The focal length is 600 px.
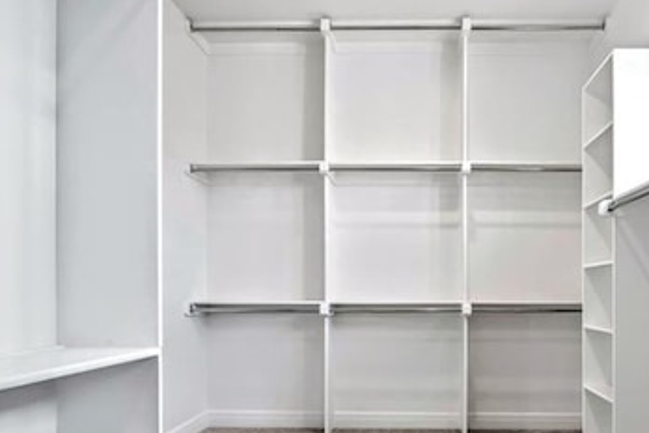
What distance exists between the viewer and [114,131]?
4.67 feet

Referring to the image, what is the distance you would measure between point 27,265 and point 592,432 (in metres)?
2.76

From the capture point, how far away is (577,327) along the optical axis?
3587 millimetres

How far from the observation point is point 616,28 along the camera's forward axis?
131 inches

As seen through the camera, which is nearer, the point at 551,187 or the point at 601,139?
the point at 601,139

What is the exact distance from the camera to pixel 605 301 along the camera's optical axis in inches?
116

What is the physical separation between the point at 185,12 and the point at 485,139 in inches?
76.8

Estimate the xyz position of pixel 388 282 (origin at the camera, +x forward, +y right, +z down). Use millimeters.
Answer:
(3789, 420, 428)

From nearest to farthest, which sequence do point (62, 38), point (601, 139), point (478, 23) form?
point (62, 38) < point (601, 139) < point (478, 23)

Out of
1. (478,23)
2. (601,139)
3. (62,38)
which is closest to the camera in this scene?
(62,38)

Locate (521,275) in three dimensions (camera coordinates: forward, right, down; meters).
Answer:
(3.68, 1.26, 0.37)

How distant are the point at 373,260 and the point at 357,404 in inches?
36.8

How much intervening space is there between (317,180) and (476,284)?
1.22m

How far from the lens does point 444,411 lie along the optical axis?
12.0ft

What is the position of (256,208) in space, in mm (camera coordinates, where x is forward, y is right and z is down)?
(3987, -425, -41)

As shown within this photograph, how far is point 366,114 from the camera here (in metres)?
3.95

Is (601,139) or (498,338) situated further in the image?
(498,338)

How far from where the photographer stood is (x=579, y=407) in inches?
139

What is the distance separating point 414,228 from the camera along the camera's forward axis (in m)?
3.80

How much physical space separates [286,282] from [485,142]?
157cm

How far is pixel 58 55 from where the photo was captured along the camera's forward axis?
1.48 m

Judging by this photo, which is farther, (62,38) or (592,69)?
(592,69)

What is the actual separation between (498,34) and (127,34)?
2812 millimetres
